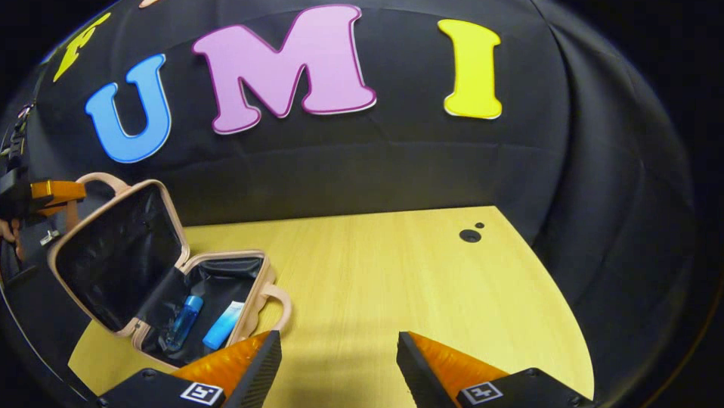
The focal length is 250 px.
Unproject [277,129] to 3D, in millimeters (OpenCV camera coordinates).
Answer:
(-182, -193, 497)

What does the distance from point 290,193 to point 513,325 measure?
62.3 centimetres

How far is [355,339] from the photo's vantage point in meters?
0.339

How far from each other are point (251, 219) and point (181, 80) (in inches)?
20.43

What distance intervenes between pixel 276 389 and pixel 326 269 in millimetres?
310

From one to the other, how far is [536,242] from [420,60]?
0.791 metres

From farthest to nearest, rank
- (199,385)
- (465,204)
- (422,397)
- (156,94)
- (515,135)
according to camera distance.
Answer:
1. (465,204)
2. (515,135)
3. (156,94)
4. (422,397)
5. (199,385)

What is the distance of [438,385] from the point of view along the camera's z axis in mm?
71

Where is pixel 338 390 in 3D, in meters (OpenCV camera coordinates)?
(-0.023, 0.300, 0.249)

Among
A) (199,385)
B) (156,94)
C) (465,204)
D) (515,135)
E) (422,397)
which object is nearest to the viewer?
(199,385)

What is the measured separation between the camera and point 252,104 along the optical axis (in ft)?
1.458

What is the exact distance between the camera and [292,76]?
422 millimetres

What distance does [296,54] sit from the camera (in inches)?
15.56

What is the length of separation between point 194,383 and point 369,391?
0.308 meters

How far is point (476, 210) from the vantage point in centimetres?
70.0

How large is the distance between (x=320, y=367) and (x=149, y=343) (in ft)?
1.124

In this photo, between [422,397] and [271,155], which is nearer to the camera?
[422,397]

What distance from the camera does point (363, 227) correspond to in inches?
25.79

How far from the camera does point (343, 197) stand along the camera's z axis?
2.128ft

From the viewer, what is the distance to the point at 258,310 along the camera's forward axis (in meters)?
0.367

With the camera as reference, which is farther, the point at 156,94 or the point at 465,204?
the point at 465,204

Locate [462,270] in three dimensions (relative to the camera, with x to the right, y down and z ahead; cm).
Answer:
(22.0, 15.5, 47.3)

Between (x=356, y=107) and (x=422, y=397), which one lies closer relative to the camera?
(x=422, y=397)
